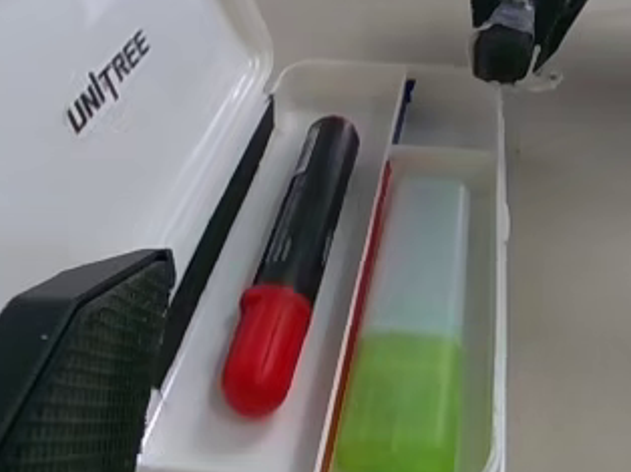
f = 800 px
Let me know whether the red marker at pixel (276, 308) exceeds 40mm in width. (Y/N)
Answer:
N
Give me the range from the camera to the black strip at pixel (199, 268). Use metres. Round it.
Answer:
roughly 0.21m
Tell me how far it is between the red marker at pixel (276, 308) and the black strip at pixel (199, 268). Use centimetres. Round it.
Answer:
roughly 3cm
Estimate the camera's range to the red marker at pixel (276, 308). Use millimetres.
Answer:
roughly 198mm
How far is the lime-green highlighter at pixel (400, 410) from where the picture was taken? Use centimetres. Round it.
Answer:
roughly 17cm
